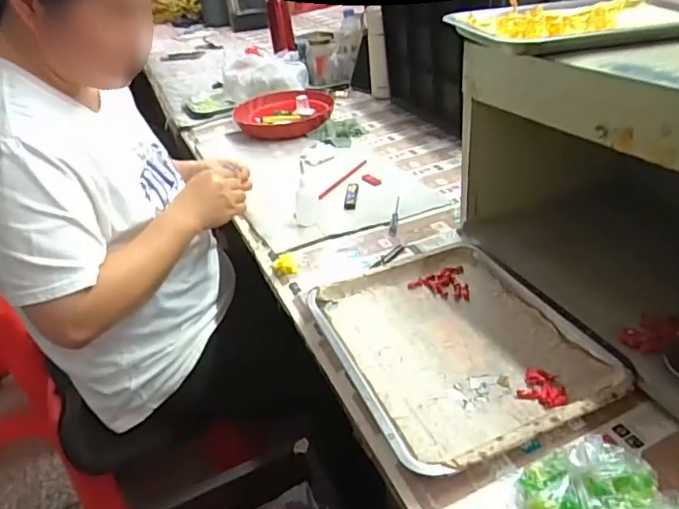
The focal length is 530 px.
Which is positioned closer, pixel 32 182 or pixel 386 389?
pixel 386 389

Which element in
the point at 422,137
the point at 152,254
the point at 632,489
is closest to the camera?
the point at 632,489

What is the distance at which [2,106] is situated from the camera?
0.631 meters

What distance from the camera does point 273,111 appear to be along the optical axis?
4.169 feet

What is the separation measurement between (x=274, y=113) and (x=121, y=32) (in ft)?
1.936

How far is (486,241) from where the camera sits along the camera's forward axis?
2.507 ft

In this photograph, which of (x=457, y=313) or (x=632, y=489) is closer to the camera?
(x=632, y=489)

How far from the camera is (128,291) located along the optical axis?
0.683 meters

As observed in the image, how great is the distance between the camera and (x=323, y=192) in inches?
36.55

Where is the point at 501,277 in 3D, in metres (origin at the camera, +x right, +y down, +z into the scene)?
(0.212, 0.030, 0.676)

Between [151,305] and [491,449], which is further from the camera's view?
[151,305]

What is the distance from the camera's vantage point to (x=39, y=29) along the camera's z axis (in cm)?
65.6

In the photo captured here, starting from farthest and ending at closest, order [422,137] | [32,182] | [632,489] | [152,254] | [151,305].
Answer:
1. [422,137]
2. [151,305]
3. [152,254]
4. [32,182]
5. [632,489]

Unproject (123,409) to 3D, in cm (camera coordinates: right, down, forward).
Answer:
(-33.8, 24.5, 83.9)

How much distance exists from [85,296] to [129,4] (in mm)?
374

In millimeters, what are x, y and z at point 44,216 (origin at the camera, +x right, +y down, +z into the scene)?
(-348, -45, 635)

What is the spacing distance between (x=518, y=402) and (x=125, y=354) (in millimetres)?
585

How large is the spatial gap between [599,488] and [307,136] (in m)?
0.941

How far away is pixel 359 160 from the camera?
106.2 cm

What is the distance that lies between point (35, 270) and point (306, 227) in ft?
1.249

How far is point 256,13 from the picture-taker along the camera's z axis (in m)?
2.434

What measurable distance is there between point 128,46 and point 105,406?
541 mm

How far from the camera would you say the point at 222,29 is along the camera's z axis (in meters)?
2.434
